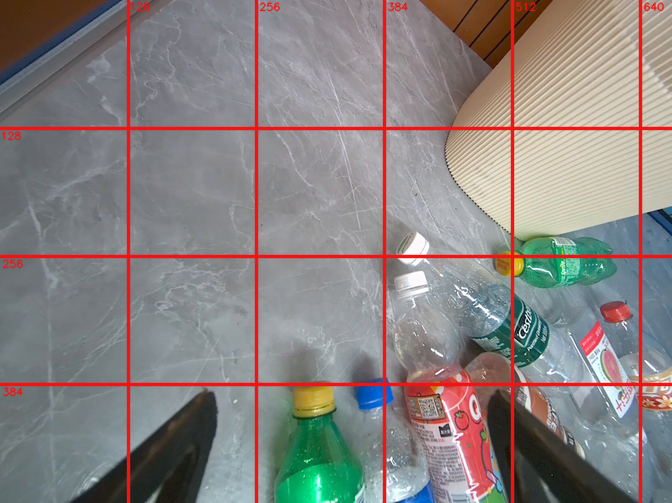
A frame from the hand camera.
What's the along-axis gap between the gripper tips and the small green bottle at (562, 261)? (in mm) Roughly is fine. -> 240
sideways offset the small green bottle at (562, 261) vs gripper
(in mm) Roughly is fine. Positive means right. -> +262
